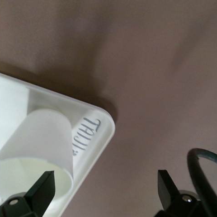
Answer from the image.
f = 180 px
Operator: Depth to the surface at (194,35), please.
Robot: about 6.9 in
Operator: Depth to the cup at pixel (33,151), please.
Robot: about 5.8 in
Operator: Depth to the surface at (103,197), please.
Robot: about 13.8 in
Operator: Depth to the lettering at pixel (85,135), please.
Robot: about 9.6 in
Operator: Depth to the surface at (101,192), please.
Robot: about 13.4 in
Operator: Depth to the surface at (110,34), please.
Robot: about 6.7 in
